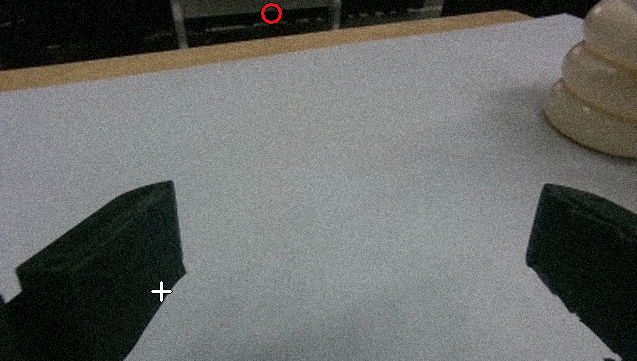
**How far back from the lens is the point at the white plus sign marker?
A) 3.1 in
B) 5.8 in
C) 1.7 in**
A

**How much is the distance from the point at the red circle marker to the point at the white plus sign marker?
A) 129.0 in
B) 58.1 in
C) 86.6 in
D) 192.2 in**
C

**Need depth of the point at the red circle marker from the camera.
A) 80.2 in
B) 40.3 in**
A

